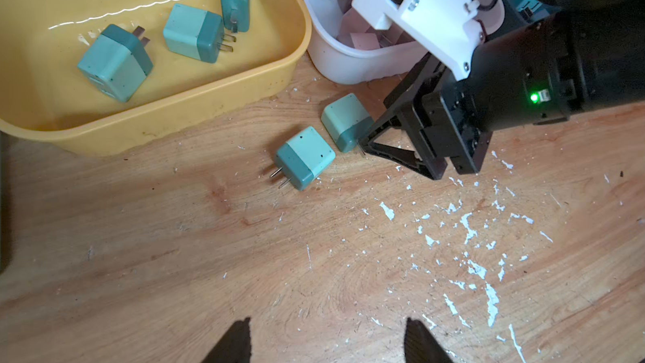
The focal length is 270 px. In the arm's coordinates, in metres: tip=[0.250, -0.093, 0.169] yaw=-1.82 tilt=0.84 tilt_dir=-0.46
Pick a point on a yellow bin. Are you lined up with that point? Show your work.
Yellow bin: pixel (183, 120)
Spot straight below the gripper: (283, 303)
Error right in the picture: about -0.095 m
Error up in the picture: about 0.138 m
Picture right, in the arm's axes = (cos(yaw), sin(yaw)) = (cos(-1.82), sin(-1.82)) = (-0.247, -0.969)
Picture up, in the arm's axes = (-sin(yaw), cos(yaw)) = (0.969, -0.247)
Move = error right * picture right + error up * picture up = -0.095 * (-0.247, -0.969) + 0.138 * (0.969, -0.247) = (0.157, 0.058) m
Goal = tip + move = (0.250, -0.093) + (0.157, 0.058) = (0.407, -0.035) m
Length of the move = sqrt(0.157^2 + 0.058^2) = 0.167 m
Lined up (within 0.02 m)? 0.167 >= 0.02, so no
